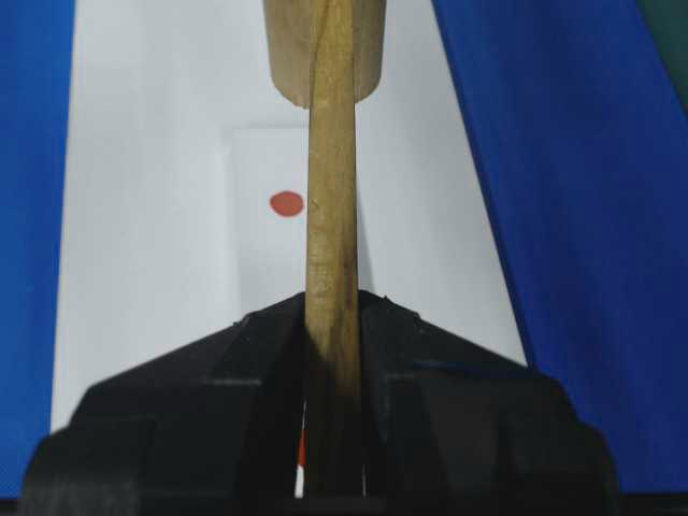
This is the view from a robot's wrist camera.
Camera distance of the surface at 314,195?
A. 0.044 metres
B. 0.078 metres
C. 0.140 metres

C.

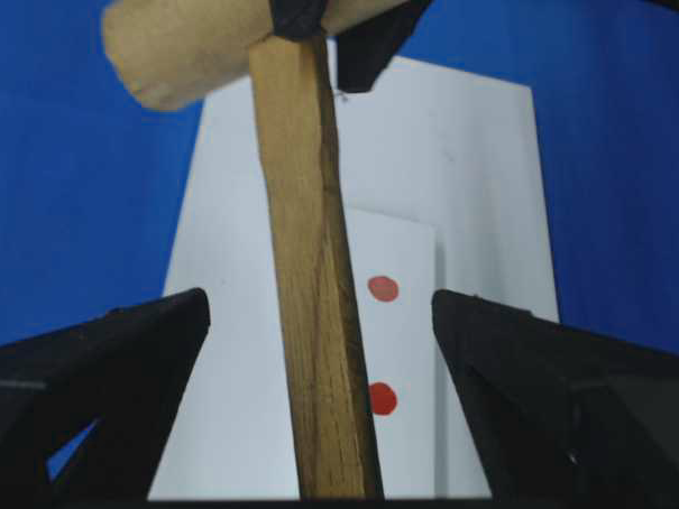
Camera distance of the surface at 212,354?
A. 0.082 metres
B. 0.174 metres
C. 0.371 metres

C.

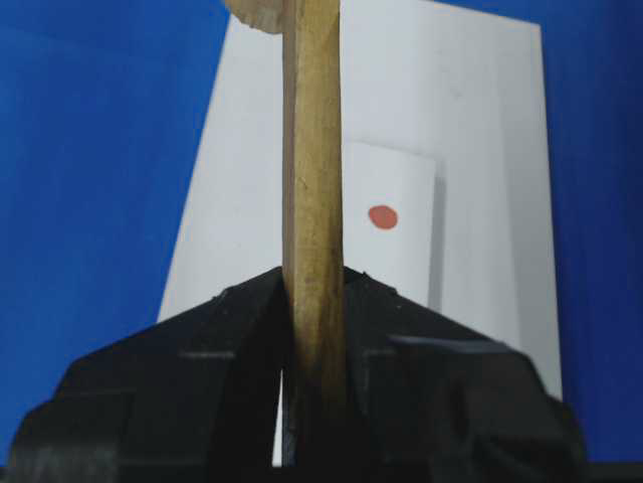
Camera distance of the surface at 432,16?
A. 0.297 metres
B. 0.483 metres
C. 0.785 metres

B.

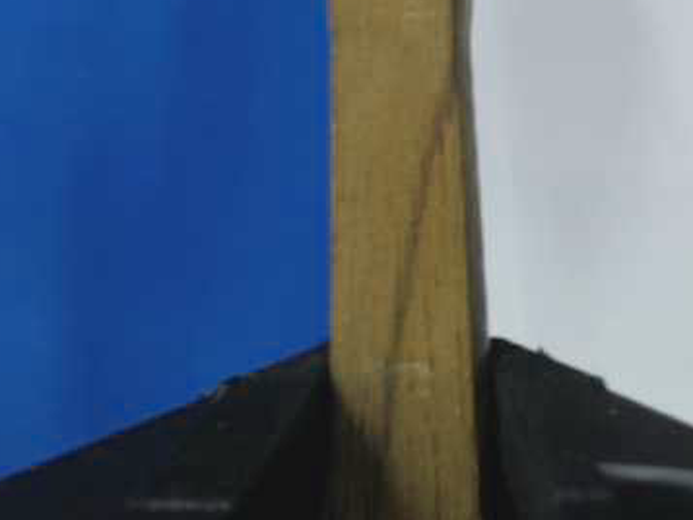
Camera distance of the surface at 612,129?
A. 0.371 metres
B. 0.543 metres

A.

